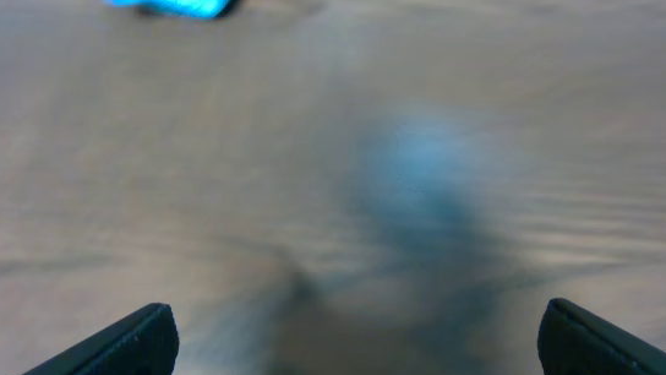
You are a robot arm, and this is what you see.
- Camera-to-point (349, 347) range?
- 17cm
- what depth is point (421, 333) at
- 17cm
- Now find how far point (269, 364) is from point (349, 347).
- 3cm
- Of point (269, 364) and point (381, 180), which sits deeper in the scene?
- point (381, 180)
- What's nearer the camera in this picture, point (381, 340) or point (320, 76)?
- point (381, 340)
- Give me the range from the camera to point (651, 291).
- 18cm
